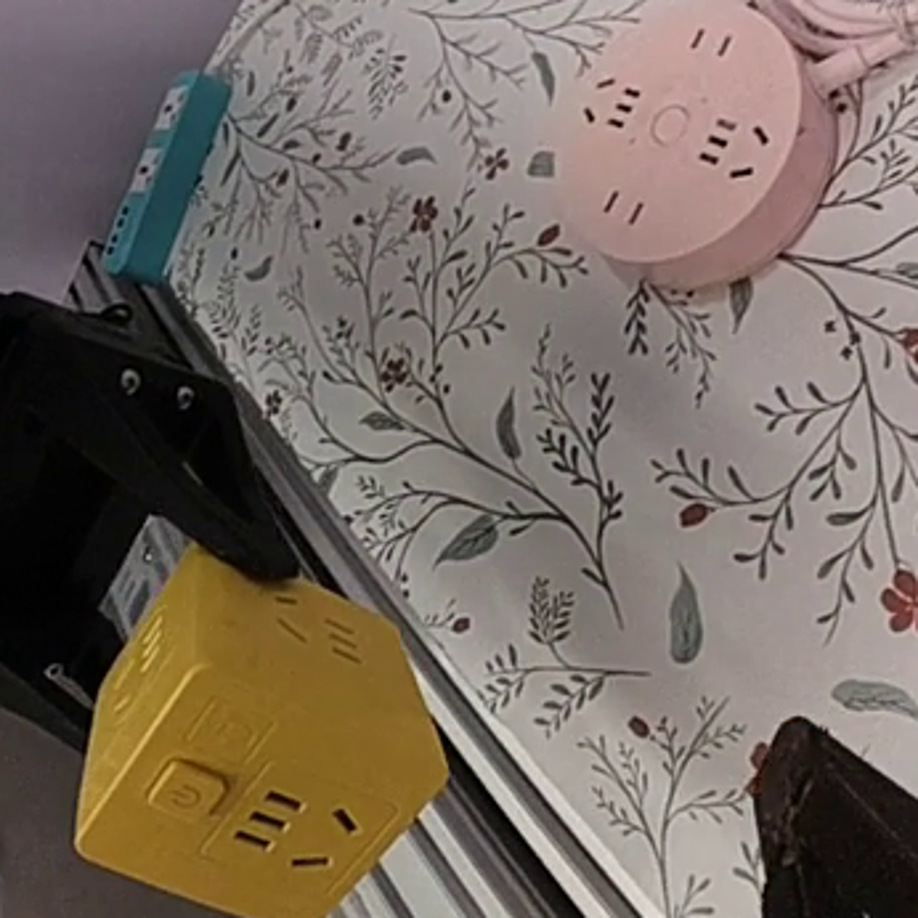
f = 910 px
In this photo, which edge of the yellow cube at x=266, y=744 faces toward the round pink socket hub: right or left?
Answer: right
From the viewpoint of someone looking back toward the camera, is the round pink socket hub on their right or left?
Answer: left
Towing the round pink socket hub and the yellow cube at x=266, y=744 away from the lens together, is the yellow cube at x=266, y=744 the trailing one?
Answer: yes
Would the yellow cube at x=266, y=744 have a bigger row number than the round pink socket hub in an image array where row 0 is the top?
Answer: yes
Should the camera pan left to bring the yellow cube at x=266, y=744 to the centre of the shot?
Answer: yes
